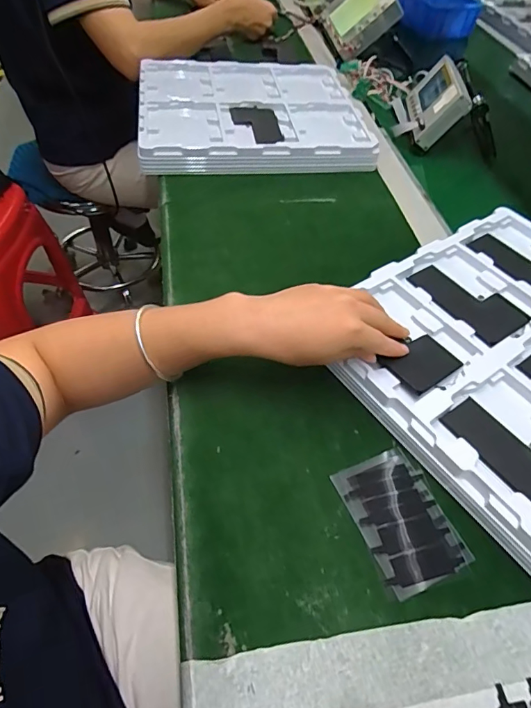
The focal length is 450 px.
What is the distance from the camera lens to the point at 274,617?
28.8cm

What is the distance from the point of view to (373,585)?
304 mm

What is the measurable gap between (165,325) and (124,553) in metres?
0.28

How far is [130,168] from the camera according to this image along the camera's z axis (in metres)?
1.02

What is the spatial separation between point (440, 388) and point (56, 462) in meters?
1.01

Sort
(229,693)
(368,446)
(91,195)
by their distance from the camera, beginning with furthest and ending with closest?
1. (91,195)
2. (368,446)
3. (229,693)

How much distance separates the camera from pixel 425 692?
271 millimetres

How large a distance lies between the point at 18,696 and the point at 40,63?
40.53 inches

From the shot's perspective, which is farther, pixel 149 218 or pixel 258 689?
pixel 149 218

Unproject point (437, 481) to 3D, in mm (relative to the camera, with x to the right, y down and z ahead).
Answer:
(136, 101, 354)

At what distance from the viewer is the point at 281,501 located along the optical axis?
33.2 cm

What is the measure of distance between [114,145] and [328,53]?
21.01 inches

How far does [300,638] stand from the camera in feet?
0.93

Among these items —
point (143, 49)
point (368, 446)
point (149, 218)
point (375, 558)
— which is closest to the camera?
point (375, 558)

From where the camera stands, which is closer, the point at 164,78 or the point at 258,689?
the point at 258,689

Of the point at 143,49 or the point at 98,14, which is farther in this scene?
the point at 143,49

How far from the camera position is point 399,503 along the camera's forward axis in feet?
1.11

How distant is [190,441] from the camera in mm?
358

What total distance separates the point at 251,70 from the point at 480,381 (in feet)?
2.21

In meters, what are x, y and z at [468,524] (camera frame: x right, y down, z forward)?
(0.152, 0.127, 0.335)

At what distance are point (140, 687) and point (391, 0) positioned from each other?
3.578 feet

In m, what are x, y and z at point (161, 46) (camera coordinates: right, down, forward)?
(-0.194, -0.573, 0.837)

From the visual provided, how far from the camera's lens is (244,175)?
612mm
